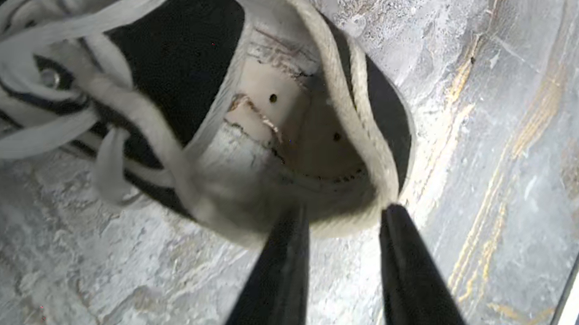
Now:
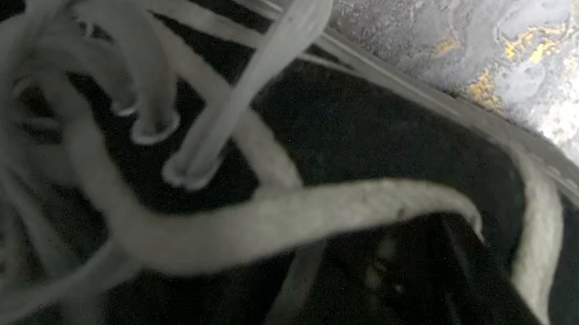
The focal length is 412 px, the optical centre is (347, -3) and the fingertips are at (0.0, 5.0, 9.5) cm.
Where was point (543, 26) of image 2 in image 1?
out of view
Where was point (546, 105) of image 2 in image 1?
[366, 41]
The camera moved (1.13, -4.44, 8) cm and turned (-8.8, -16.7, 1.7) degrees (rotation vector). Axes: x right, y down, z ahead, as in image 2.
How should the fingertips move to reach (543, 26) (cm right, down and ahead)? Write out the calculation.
Match in image 1: out of view, so can't triangulate
Depth by eye ≈ 13.0 cm
Right of the camera = (x - centre x) · depth / focal length = (543 - 347) · 13.0 / 412 = 6.2 cm
Down from the camera = (y - centre y) · depth / focal length = (26 - (-3)) · 13.0 / 412 = 0.9 cm
From the fingertips = (right, down, depth) - fingertips = (6.2, 0.9, 13.0) - (0.0, 5.0, 9.5) = (6.2, -4.1, 3.5) cm
Would the fingertips close on that exact spot? no
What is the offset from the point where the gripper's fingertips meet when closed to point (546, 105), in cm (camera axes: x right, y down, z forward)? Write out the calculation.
Match in image 1: (366, 41)
Lens distortion: small
Without the rotation = (366, 41) rotated by (8.8, 16.7, -1.7) degrees = (492, -25)
Parallax in y = -25 - 105 = -130 px
Pixels from centre = -25 - (-3) = -22 px
Depth = (focal length · move down - pixels from centre · move ahead) / parallax = (412 · (-4.44) - (-22) · 8) / (-130) = (-1829.28 - (-176)) / (-130) = -1653.28 / (-130) = 12.7 cm
Right of the camera ≈ 6.1 cm
Down from the camera ≈ 3.1 cm
From the fingertips = (right, down, depth) - fingertips = (6.1, 3.1, 12.7) - (0.0, 5.0, 9.5) = (6.1, -1.9, 3.2) cm
Would the fingertips close on that exact spot? no
